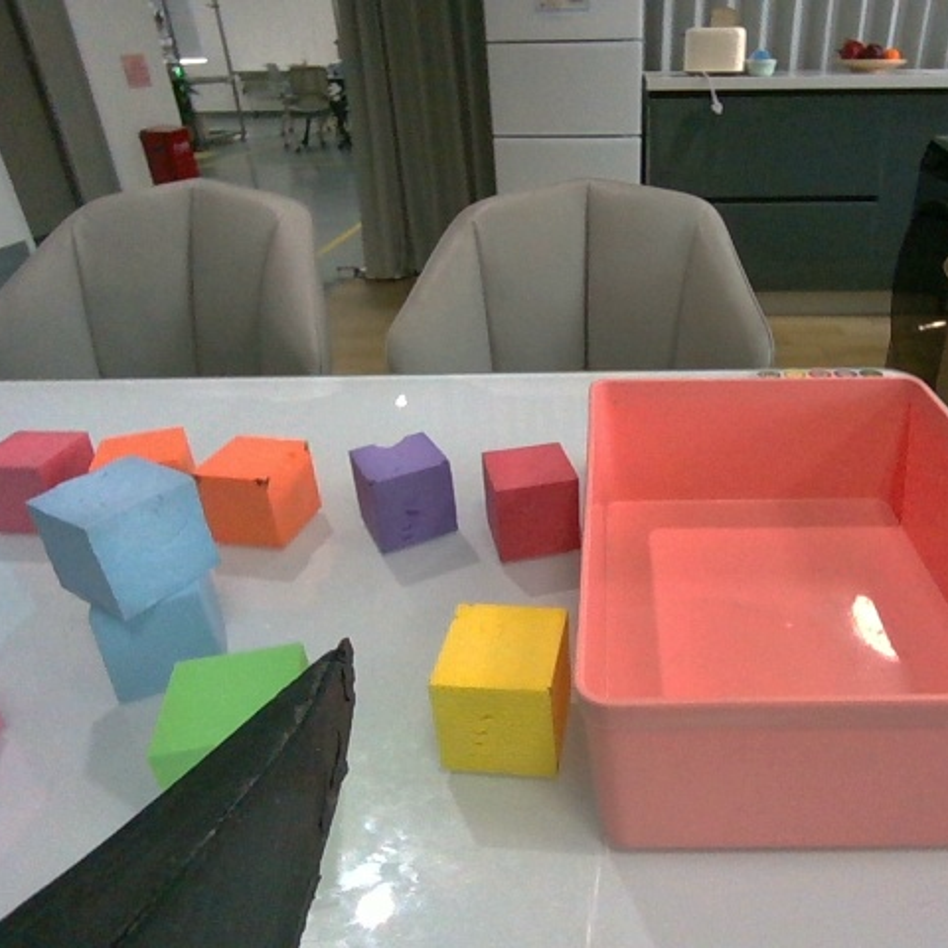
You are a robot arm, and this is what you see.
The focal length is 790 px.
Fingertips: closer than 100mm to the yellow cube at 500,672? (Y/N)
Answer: N
